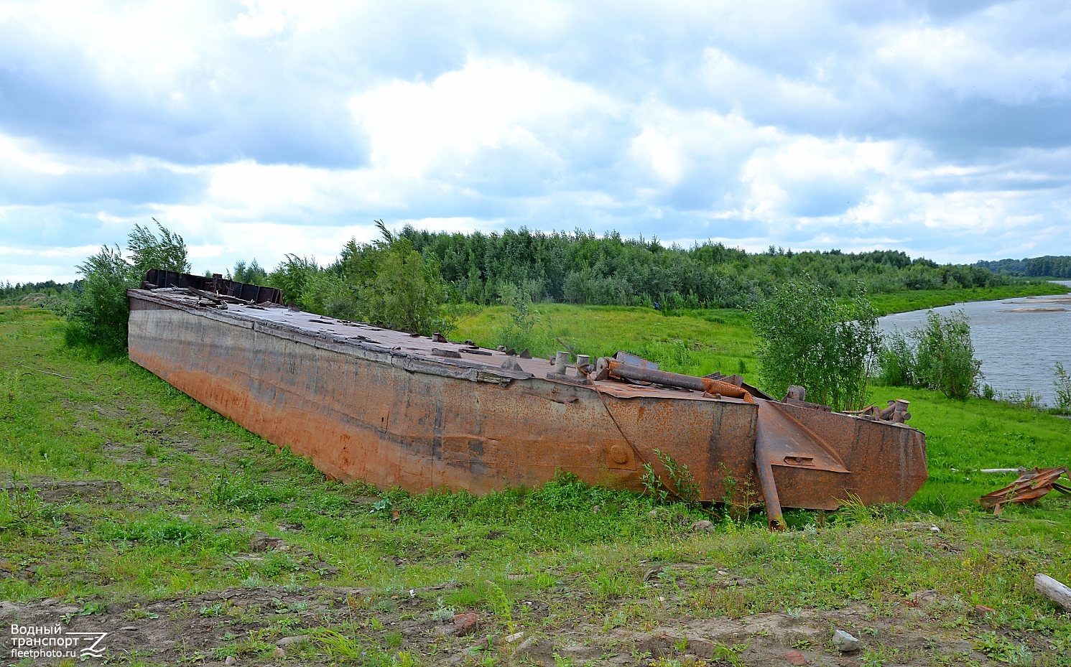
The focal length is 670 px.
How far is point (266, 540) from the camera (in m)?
5.609
